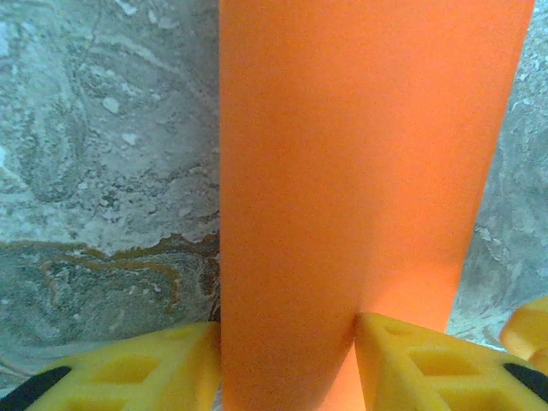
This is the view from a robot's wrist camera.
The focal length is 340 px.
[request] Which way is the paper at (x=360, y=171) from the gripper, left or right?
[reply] Right for the paper at (x=360, y=171).
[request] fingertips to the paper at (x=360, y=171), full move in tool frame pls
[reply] Shift 0.018 m to the right, 0.044 m up and 0.008 m forward.
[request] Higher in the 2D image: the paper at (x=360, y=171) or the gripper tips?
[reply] In the 2D image, the paper at (x=360, y=171) appears higher than the gripper tips.
